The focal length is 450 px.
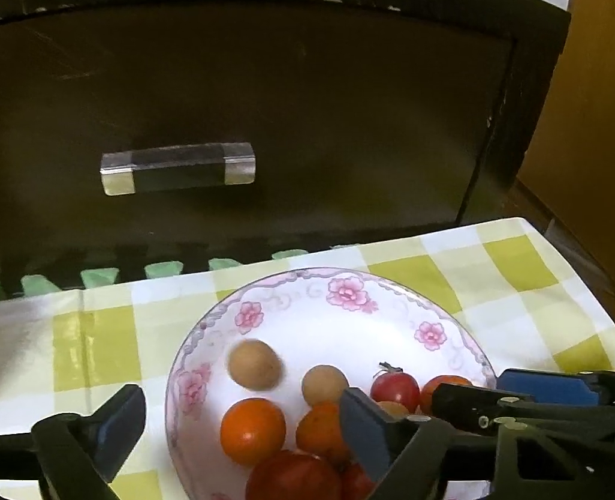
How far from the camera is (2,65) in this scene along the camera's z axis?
0.180 meters

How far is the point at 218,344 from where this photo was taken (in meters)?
0.234

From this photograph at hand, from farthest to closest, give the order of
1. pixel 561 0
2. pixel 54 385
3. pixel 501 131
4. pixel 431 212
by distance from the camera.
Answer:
pixel 561 0
pixel 431 212
pixel 501 131
pixel 54 385

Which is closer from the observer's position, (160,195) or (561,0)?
(160,195)

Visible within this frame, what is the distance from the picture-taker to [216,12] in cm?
20.4

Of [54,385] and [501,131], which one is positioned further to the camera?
[501,131]

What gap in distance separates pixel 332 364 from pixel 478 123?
0.196m

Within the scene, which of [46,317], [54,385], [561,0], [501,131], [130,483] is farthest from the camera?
[561,0]

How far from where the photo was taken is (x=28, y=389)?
0.211 metres

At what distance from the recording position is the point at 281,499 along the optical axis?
0.530ft

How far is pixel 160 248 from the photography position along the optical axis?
0.953 ft

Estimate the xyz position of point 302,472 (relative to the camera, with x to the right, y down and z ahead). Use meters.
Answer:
(0.000, 0.090, 0.168)

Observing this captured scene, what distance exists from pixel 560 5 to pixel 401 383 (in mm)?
824

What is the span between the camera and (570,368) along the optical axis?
0.912ft

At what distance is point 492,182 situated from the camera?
34.0 centimetres

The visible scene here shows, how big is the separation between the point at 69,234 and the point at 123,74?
0.112 m

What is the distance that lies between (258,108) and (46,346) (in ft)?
0.625

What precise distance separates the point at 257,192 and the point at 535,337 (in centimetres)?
22.2

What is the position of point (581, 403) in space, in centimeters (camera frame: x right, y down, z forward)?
(11.9, 6.0, 15.7)

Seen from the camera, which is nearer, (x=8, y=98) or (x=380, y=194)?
(x=8, y=98)

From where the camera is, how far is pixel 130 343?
248 millimetres

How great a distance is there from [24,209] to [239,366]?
16.5 centimetres

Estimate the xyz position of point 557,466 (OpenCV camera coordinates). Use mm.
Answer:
(54, 42, 75)
